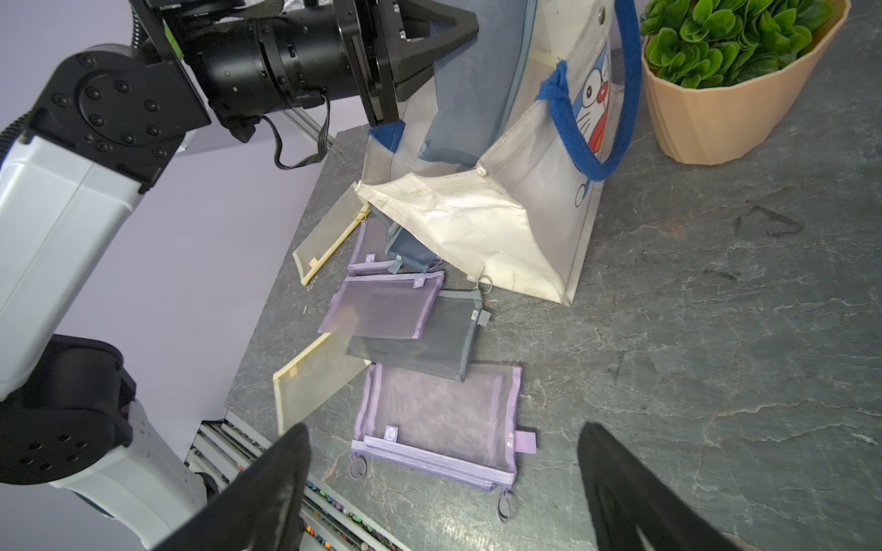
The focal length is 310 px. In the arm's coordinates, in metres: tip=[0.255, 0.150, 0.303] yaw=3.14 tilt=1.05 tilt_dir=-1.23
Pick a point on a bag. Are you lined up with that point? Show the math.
Bag: pixel (503, 216)
Where the gripper would land if it went straight down: (588, 446)
Offset right in the picture ≈ -0.012 m
Offset up in the picture ≈ 0.165 m
Picture right, in the arm's axes = (cos(yaw), sin(yaw)) = (cos(3.14), sin(3.14)) = (-1.000, 0.002)
Picture up, in the arm's axes = (-sin(yaw), cos(yaw)) = (-0.002, -1.000)
Move = offset right · picture right + offset up · picture up = -0.012 · (-1.000, 0.002) + 0.165 · (-0.002, -1.000) = (0.012, -0.165) m
Goal = tip + move = (0.255, 0.150) + (0.012, -0.165) = (0.267, -0.015) m
Length of the move = √(0.012² + (-0.165)²) = 0.165 m
Lined up (within 0.02 m)? 0.165 ≥ 0.02, so no
